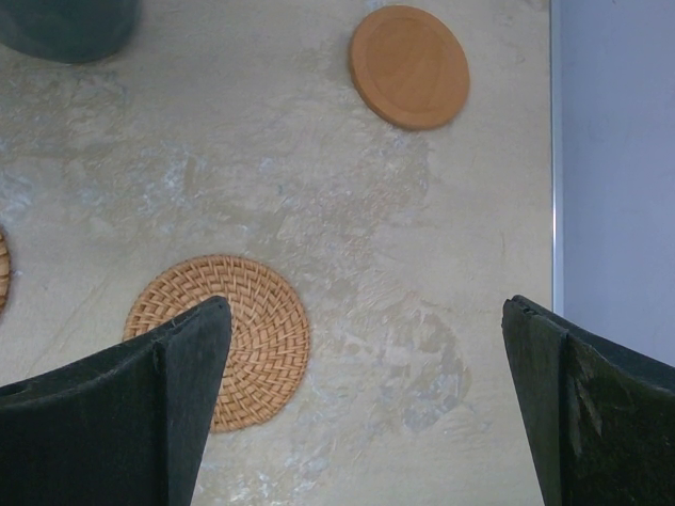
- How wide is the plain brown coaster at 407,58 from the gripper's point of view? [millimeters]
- 89 mm
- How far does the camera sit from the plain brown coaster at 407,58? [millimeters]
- 319 mm
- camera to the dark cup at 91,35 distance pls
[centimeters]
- 23.4 cm
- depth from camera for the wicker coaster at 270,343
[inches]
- 10.4 in
